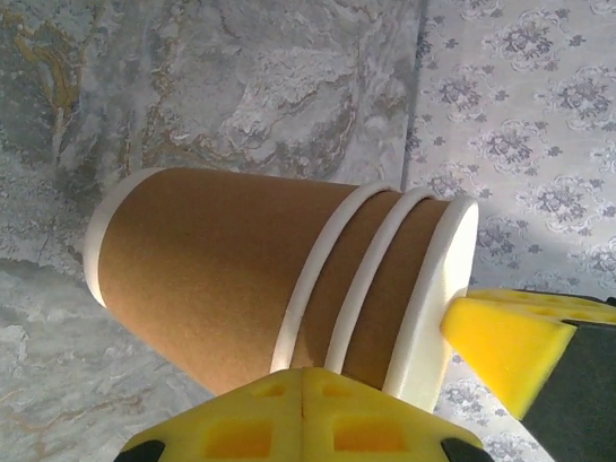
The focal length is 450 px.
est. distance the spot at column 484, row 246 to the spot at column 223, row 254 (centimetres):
51
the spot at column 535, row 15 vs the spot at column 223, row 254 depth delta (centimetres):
36
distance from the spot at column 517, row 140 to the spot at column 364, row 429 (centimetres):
53
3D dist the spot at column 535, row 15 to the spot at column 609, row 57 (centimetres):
9
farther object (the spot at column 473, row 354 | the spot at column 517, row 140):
spot at column 517, row 140
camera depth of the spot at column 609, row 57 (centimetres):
46
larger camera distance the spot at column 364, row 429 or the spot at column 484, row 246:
spot at column 484, row 246
